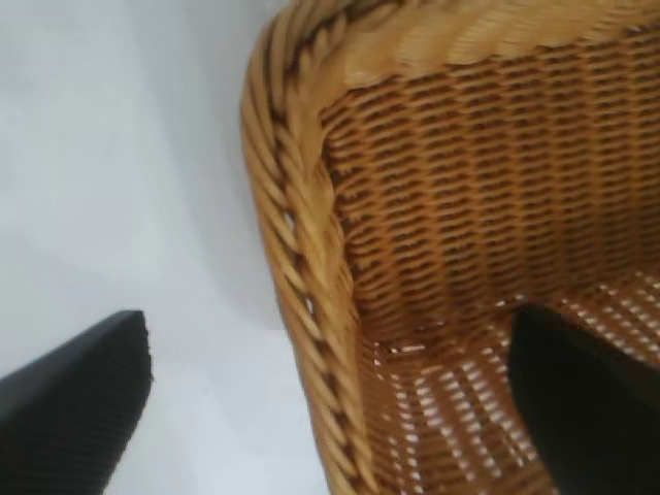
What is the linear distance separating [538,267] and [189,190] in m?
0.16

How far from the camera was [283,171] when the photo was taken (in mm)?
134

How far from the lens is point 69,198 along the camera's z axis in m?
0.19

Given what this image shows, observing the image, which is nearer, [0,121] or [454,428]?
[0,121]

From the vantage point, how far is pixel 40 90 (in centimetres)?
18.3

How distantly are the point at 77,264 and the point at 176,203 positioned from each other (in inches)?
1.66

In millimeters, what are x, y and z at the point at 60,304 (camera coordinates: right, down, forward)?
(-104, 27, 201)

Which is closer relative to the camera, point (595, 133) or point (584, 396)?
point (584, 396)

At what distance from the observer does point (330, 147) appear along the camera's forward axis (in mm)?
209

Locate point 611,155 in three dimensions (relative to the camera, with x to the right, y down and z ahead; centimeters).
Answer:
(12.5, -3.6, 24.5)

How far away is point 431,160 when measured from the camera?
0.22 meters

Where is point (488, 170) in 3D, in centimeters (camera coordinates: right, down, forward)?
(6.6, -2.7, 23.2)

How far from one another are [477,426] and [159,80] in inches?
7.16

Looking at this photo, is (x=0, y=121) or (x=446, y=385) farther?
(x=446, y=385)

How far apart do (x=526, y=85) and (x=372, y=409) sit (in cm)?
14.8

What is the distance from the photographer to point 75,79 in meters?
0.18

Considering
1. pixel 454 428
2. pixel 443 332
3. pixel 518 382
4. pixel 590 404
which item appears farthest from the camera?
pixel 443 332

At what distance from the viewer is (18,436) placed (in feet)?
0.25

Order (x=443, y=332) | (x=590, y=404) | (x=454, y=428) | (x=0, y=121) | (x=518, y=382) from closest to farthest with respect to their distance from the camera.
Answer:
(x=590, y=404) < (x=518, y=382) < (x=0, y=121) < (x=454, y=428) < (x=443, y=332)

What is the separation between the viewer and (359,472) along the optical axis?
158 mm

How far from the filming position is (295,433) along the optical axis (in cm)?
24.5

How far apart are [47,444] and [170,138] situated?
0.14 m

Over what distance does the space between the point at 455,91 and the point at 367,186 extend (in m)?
0.05
